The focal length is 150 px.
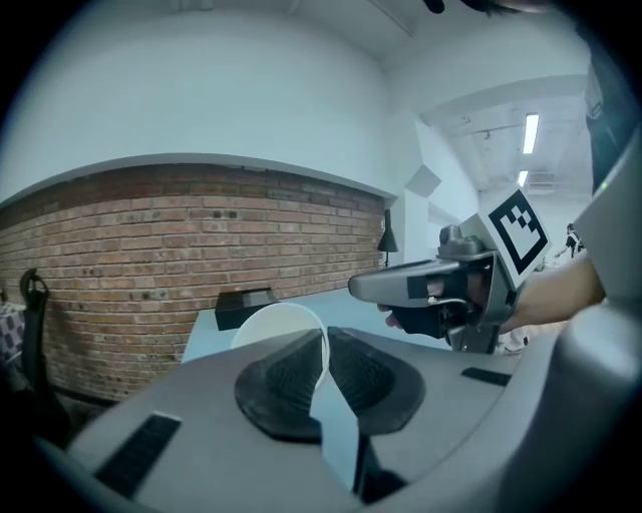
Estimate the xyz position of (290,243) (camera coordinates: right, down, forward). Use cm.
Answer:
(-17.0, -5.5, 79.0)

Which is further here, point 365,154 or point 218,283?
point 365,154

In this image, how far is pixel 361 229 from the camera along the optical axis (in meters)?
1.045

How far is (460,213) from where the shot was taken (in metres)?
2.111

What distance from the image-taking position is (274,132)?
1.819 ft

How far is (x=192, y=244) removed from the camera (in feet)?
1.802

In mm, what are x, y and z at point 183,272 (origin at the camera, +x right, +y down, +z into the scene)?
(-622, 80, 534)

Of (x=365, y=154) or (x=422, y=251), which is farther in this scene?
(x=422, y=251)

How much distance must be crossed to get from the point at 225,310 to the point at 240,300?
10.2 centimetres

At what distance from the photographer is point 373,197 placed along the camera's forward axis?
108.6 centimetres

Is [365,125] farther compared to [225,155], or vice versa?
[365,125]

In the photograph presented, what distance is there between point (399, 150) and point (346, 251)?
879 mm

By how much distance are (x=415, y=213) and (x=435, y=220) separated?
0.951m

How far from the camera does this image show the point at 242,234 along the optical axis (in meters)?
0.663

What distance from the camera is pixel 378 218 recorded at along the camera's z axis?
1.131 metres

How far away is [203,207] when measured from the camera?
0.559m

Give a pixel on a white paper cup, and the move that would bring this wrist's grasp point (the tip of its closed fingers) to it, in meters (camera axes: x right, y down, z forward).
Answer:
(269, 324), offset (-0.055, 0.008, 0.013)

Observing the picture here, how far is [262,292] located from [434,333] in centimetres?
69.9
